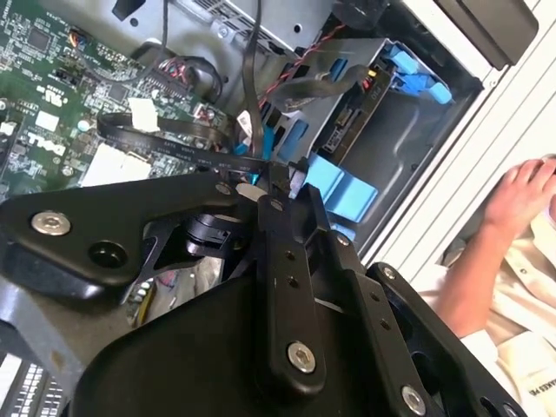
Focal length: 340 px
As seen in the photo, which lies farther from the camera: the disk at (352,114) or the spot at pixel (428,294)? spot at pixel (428,294)
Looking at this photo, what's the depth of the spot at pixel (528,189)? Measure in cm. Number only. 61.2
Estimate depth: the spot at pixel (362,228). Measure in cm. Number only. 24.1
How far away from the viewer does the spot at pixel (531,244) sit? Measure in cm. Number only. 80.3
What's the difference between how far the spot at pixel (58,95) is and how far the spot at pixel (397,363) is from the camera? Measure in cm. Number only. 18.9
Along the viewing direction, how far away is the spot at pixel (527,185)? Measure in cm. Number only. 61.4
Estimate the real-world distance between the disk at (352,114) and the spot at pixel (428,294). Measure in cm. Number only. 59.7
